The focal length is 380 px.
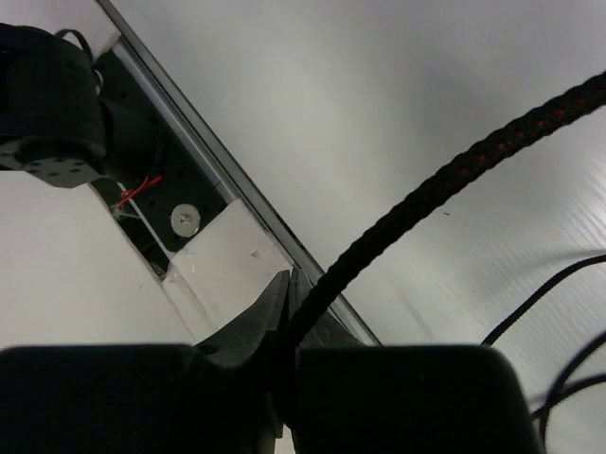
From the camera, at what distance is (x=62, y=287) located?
1.292 feet

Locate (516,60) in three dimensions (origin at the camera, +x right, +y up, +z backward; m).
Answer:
(0.147, 0.118, -0.257)

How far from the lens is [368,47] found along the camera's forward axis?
290 mm

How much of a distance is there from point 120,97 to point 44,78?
146 mm

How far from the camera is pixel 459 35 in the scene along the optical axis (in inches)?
10.57

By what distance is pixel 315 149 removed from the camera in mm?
304

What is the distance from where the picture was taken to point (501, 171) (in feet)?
0.856

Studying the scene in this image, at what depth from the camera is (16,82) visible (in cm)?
21.1

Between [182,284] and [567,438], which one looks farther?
[182,284]

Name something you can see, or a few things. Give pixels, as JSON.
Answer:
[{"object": "cable", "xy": [454, 174]}]

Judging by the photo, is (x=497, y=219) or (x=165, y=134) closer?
(x=497, y=219)

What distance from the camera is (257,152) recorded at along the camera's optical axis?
32.1cm

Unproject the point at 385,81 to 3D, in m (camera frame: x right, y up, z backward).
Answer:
(0.062, 0.114, -0.286)

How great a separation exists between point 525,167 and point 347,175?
0.413ft

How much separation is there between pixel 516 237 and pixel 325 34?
0.214 meters

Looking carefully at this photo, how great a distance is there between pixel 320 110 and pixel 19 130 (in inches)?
7.93

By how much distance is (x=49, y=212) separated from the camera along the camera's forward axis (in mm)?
399

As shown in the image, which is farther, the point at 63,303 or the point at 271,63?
the point at 63,303
